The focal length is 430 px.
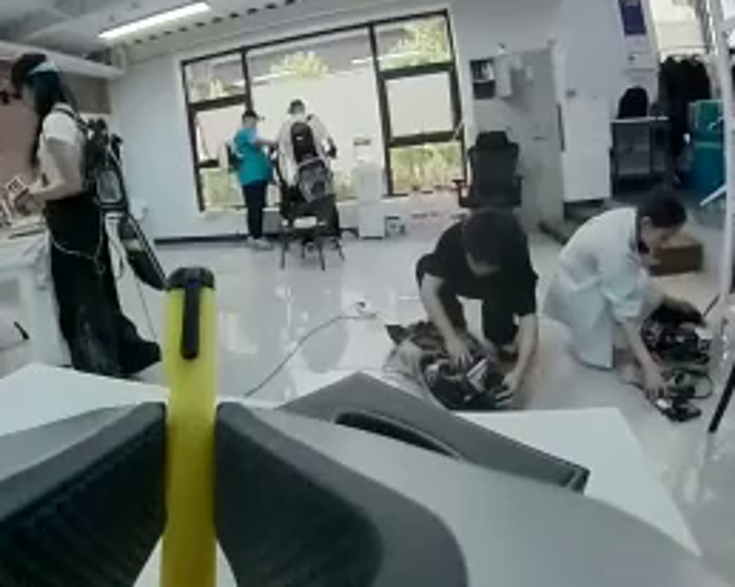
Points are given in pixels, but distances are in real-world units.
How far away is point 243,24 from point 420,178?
2.773 metres

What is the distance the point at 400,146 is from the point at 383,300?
248.1 centimetres

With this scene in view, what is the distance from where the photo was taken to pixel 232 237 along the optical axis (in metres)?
5.069

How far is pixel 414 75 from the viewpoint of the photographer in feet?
15.421

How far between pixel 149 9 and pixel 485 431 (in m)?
4.949

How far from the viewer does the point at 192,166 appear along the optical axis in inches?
188.03

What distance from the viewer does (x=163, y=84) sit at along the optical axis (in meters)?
4.434

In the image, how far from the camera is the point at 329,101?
4.748 metres

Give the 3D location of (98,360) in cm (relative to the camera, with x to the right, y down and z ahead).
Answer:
(-111.0, 33.5, 161.1)

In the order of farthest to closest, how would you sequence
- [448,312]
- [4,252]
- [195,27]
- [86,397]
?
1. [195,27]
2. [448,312]
3. [4,252]
4. [86,397]

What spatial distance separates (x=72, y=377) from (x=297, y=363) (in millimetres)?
1861

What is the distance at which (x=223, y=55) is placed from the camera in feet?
14.417

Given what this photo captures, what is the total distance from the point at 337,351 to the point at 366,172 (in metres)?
2.903

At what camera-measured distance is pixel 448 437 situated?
303mm

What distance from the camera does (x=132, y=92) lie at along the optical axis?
442.5 centimetres

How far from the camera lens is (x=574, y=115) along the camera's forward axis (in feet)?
14.896

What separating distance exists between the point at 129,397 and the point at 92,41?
5.194 metres

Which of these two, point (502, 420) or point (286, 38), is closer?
point (502, 420)

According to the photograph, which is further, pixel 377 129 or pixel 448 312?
pixel 377 129

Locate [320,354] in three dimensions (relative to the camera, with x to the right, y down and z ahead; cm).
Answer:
(-25.2, 34.5, 247.6)

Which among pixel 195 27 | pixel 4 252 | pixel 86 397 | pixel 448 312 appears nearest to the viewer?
pixel 86 397

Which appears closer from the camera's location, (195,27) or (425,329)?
(425,329)

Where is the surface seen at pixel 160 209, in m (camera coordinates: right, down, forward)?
(-2.553, -1.022, 4.922)
